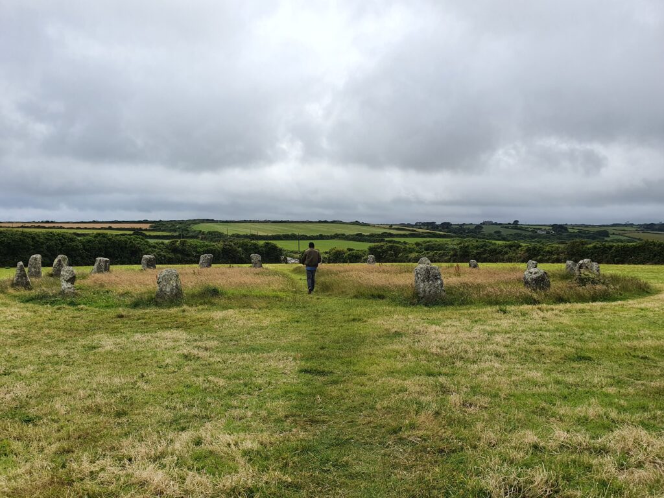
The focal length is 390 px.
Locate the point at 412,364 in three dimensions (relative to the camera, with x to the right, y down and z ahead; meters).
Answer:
(1.60, 2.30, 7.74)

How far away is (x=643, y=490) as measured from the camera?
3.48 m

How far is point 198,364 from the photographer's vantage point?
8000mm

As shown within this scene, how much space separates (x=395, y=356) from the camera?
832 cm

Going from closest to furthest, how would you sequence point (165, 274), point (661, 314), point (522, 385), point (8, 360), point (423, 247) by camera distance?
point (522, 385)
point (8, 360)
point (661, 314)
point (165, 274)
point (423, 247)

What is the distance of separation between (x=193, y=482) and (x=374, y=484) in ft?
5.91

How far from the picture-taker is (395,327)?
445 inches

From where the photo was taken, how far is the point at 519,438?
457 cm

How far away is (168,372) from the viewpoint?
24.7 ft

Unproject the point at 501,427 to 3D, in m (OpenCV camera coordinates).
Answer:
(2.14, 2.26, 4.89)

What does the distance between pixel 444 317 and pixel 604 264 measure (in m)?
38.4

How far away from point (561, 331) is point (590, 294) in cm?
803

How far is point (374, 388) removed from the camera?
20.9 ft

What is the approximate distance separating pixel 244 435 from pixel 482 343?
6.55m

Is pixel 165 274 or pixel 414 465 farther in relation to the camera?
pixel 165 274

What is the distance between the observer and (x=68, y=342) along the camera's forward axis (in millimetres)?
10062

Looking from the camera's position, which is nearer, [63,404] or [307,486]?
[307,486]

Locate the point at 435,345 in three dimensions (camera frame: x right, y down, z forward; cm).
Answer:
(243, 228, 909)

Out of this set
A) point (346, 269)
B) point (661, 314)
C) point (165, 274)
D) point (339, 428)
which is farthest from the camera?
point (346, 269)

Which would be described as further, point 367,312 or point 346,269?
point 346,269

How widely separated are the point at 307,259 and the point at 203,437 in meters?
14.0

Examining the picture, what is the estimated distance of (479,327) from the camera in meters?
11.2

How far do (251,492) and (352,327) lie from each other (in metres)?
7.84
